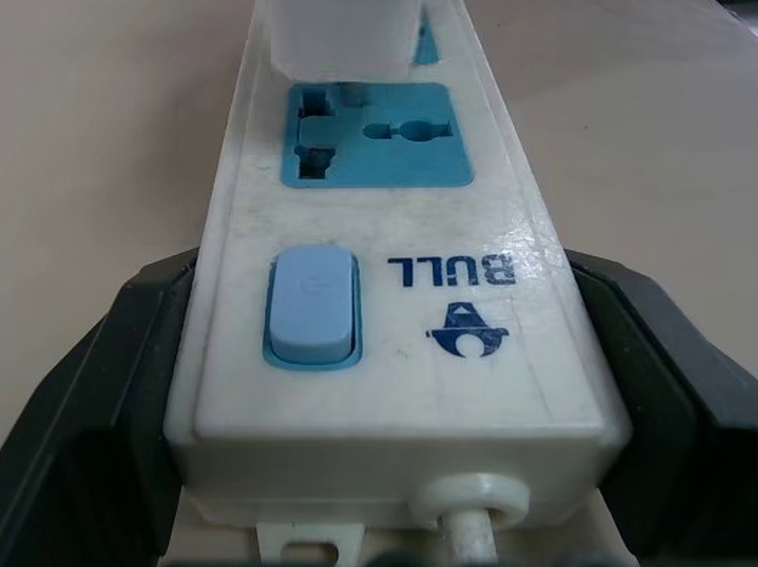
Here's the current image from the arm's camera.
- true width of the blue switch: 1 centimeter
